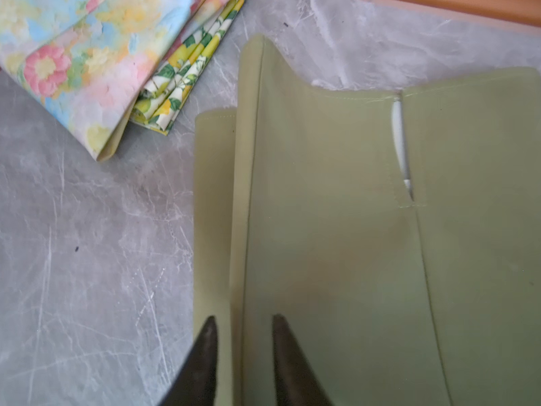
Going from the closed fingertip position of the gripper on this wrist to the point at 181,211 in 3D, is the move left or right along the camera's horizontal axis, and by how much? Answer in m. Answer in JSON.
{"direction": "left", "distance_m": 0.061}

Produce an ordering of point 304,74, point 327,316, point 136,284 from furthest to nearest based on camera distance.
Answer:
point 304,74
point 136,284
point 327,316

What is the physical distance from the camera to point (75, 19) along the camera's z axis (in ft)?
0.616

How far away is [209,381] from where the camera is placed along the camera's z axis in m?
0.069

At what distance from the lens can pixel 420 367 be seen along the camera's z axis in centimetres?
13.7

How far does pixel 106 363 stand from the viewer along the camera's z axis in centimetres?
14.9

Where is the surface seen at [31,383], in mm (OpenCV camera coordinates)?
(-171, 121, 147)

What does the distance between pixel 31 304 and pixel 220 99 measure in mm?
222

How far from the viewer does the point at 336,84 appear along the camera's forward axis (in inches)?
8.00

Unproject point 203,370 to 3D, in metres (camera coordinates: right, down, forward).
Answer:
(-0.020, 0.045, 0.065)

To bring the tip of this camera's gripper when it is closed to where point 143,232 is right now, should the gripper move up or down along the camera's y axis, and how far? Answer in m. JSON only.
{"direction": "up", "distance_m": 0.026}

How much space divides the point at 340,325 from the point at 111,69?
0.795 feet

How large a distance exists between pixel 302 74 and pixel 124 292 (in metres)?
0.225

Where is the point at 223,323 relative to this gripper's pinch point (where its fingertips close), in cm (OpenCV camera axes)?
(-2.1, 2.8, 5.7)

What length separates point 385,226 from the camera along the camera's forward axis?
6.19 inches

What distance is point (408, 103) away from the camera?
0.598ft

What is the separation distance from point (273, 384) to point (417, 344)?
0.084 meters

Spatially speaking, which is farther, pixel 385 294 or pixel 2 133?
pixel 2 133

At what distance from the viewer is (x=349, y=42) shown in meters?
0.215

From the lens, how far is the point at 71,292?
16.3 centimetres

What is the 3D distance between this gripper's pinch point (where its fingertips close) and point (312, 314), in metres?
0.061

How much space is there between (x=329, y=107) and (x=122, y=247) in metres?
0.195

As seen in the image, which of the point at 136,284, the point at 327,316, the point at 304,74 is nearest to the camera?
the point at 327,316

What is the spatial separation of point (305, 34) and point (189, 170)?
0.545ft

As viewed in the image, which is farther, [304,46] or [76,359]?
[304,46]

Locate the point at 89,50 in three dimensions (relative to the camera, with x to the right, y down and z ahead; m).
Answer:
(-0.157, -0.124, 0.177)

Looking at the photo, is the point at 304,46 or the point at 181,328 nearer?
the point at 181,328
